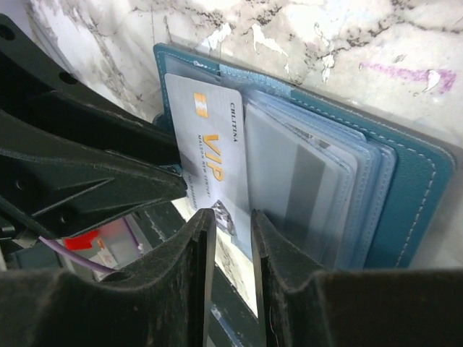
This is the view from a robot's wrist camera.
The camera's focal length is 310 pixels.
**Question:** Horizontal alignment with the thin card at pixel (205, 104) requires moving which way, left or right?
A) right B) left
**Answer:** B)

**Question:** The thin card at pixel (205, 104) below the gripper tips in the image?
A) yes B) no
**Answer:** B)

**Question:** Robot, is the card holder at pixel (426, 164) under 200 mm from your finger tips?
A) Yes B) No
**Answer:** A)

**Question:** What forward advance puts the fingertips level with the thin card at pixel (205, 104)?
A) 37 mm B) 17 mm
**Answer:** A)

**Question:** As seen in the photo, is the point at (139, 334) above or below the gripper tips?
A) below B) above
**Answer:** A)

